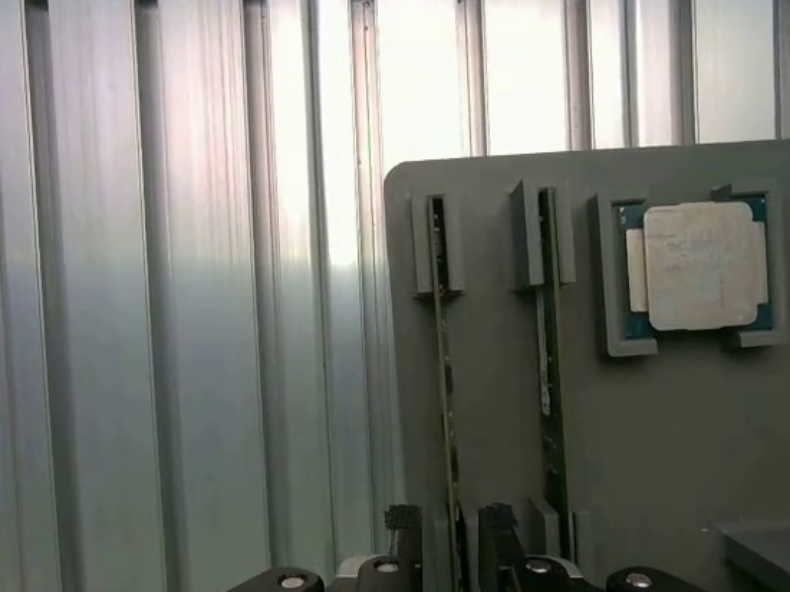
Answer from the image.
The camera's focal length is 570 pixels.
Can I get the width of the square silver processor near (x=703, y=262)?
approximately 4.8 cm
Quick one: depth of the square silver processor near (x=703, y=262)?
approximately 19.3 cm
